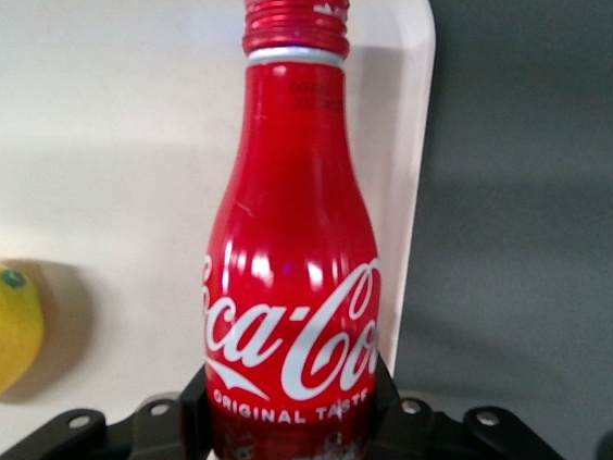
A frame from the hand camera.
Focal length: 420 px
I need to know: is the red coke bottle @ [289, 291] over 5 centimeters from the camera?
yes
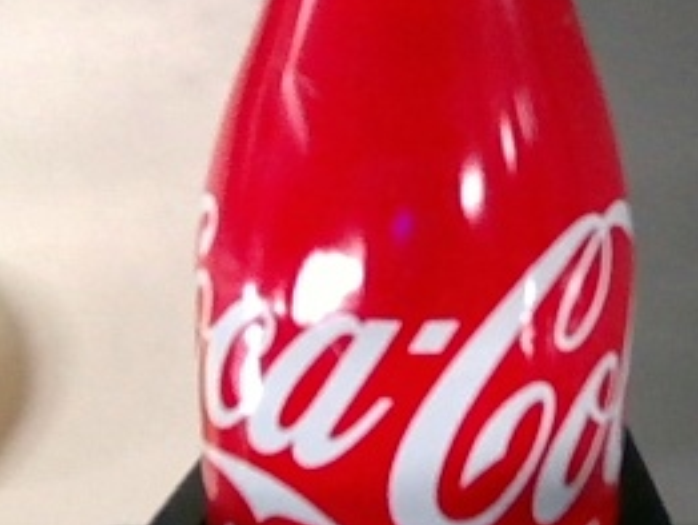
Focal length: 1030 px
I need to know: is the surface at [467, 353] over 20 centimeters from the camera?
no
